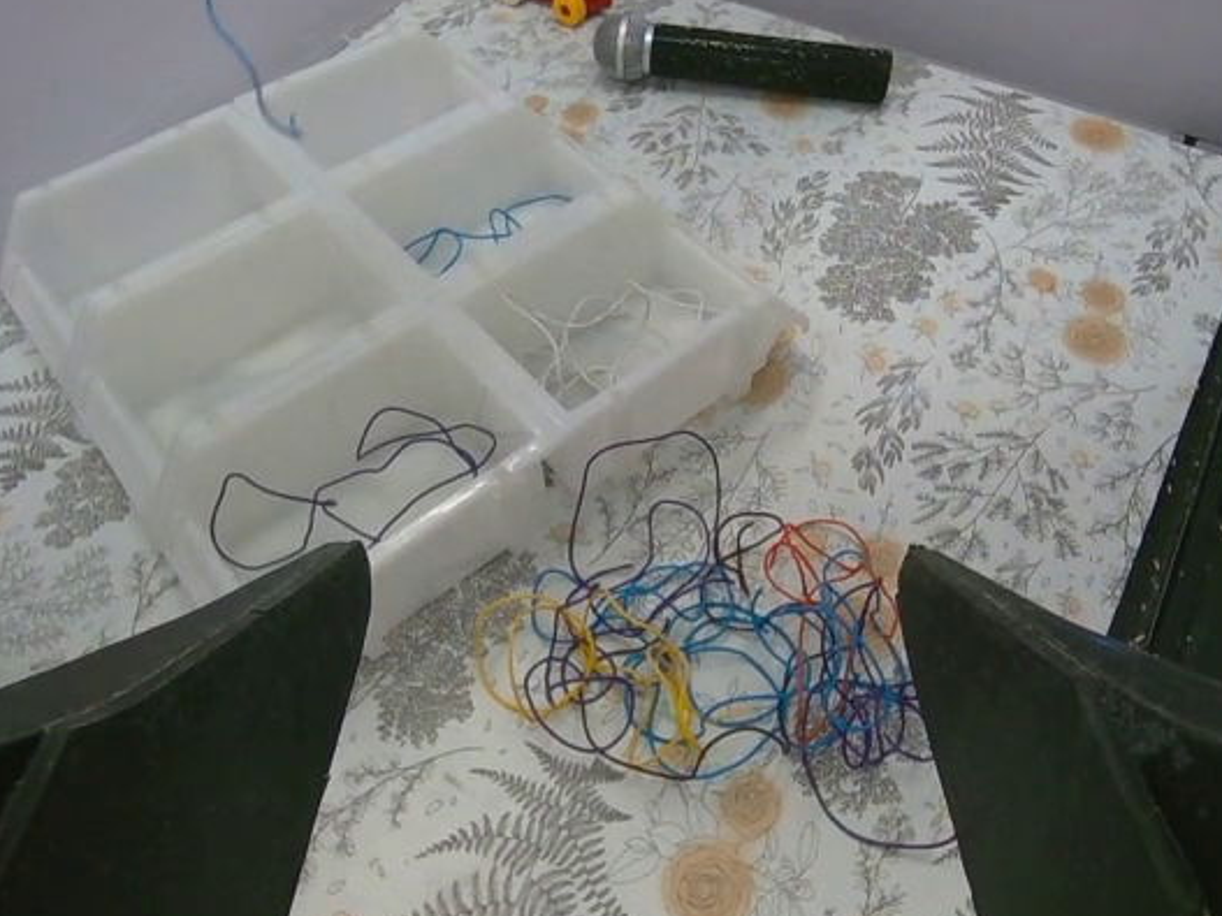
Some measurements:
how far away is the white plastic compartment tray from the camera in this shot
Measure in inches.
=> roughly 20.7 in
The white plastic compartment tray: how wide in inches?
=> roughly 13.7 in
